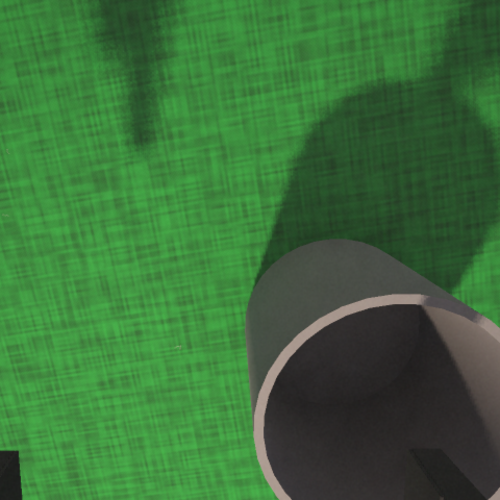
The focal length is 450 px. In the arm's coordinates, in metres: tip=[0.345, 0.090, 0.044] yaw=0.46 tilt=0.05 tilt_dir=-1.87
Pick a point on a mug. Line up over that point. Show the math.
Mug: at (378, 378)
Going straight down, the gripper lands at: (221, 321)
Gap right in the picture ≈ 0.077 m
Gap up in the picture ≈ -0.026 m
Picture right, in the arm's axes = (cos(yaw), sin(yaw)) = (cos(0.46), sin(0.46)) = (0.896, 0.444)
Picture up, in the arm's axes = (-sin(yaw), cos(yaw)) = (-0.444, 0.896)
Move = gap right * picture right + gap up * picture up = 0.077 * (0.896, 0.444) + (-0.026) * (-0.444, 0.896) = (0.081, 0.011) m
Target = tip + move = (0.345, 0.090) + (0.081, 0.011) = (0.426, 0.101) m
Length of the move = sqrt(0.081^2 + 0.011^2) = 0.082 m
Lined up already (within 0.02 m)? 0.082 >= 0.02, so no
